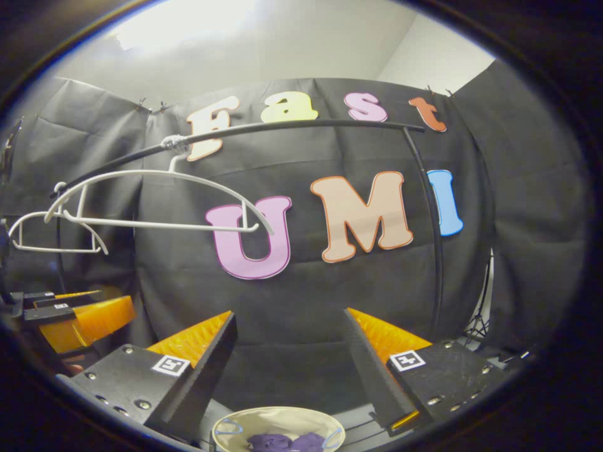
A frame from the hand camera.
- point (371, 284) depth from viewpoint: 60.3cm
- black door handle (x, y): black door handle not found
- Euclidean distance the rail @ (285, 124) to point (191, 142): 17.8cm
